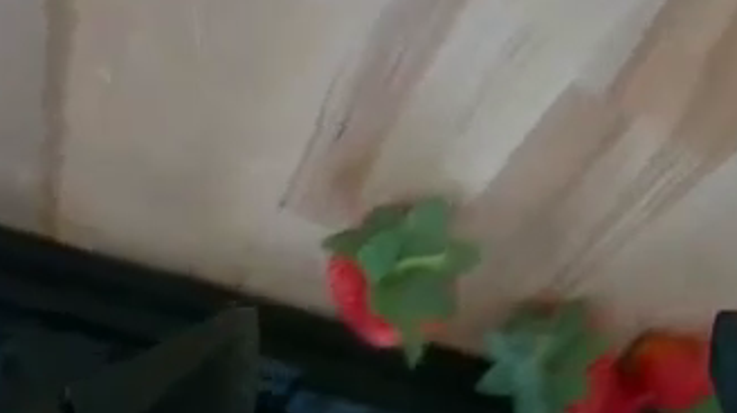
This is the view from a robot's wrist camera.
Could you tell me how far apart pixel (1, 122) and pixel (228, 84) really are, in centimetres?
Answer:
~6.2cm
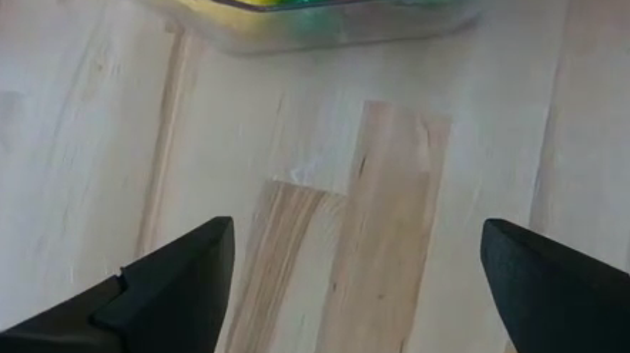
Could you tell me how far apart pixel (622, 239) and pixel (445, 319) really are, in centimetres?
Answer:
~9.1cm
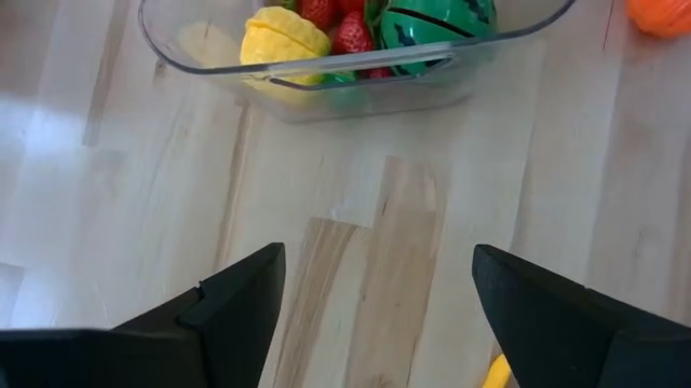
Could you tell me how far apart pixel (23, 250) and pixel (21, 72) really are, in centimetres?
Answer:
~13.4cm
